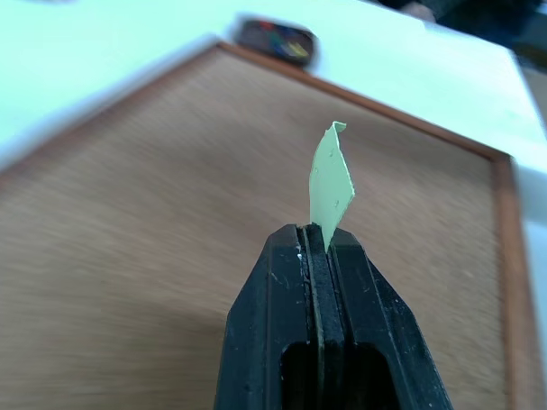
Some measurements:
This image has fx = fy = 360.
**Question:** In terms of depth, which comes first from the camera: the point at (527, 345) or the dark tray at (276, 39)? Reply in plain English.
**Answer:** For the point at (527, 345) versus the dark tray at (276, 39), closer to the camera is the point at (527, 345).

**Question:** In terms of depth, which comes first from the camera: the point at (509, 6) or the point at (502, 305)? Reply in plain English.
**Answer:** For the point at (509, 6) versus the point at (502, 305), closer to the camera is the point at (502, 305).

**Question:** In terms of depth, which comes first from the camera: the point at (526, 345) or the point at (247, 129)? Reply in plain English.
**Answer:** For the point at (526, 345) versus the point at (247, 129), closer to the camera is the point at (526, 345).

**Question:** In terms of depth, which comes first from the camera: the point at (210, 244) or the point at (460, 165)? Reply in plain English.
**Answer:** For the point at (210, 244) versus the point at (460, 165), closer to the camera is the point at (210, 244).

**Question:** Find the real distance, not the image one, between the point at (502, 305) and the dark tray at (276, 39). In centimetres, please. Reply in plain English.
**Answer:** Measured point to point, the point at (502, 305) and the dark tray at (276, 39) are 33 cm apart.

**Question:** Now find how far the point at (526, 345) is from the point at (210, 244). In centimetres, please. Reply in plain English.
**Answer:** The estimated distance from the point at (526, 345) to the point at (210, 244) is 17 cm.

